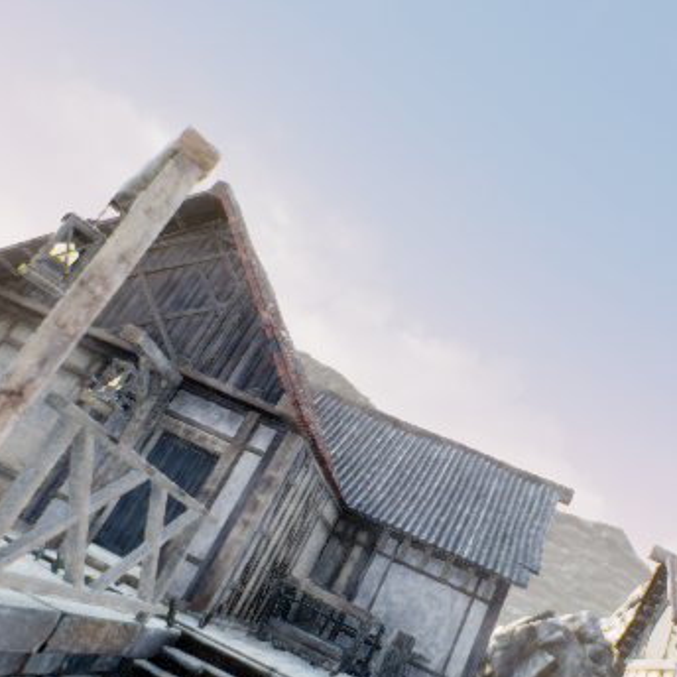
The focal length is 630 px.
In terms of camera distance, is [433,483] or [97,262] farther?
[433,483]

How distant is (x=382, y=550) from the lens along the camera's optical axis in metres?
13.8

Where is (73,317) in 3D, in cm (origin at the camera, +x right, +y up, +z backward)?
(-145, 8, -383)

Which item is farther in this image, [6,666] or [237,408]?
[237,408]

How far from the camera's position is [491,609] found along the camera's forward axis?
12.9 m

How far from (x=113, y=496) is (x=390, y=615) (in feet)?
33.3

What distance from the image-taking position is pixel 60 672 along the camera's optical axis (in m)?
5.01

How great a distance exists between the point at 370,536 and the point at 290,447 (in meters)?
5.40

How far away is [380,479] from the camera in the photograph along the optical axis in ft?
48.0

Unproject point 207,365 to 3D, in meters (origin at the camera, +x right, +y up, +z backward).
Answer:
(-1.95, -0.48, -10.18)

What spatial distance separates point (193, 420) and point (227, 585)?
8.37 feet

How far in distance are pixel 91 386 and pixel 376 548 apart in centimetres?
694

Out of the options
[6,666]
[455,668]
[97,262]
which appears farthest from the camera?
[455,668]

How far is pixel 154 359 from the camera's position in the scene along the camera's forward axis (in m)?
9.47

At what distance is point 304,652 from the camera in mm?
9442

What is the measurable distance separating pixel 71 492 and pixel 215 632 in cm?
460

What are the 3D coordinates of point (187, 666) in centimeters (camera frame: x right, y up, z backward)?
(-147, -329, -624)

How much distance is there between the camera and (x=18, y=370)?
3661mm

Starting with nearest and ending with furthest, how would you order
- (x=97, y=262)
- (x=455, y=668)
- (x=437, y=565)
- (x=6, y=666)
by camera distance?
(x=97, y=262)
(x=6, y=666)
(x=455, y=668)
(x=437, y=565)

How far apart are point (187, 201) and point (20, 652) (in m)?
7.79

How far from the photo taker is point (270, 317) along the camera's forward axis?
9.77 m

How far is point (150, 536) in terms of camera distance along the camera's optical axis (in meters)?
5.45

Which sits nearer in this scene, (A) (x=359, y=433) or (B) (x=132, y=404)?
(B) (x=132, y=404)
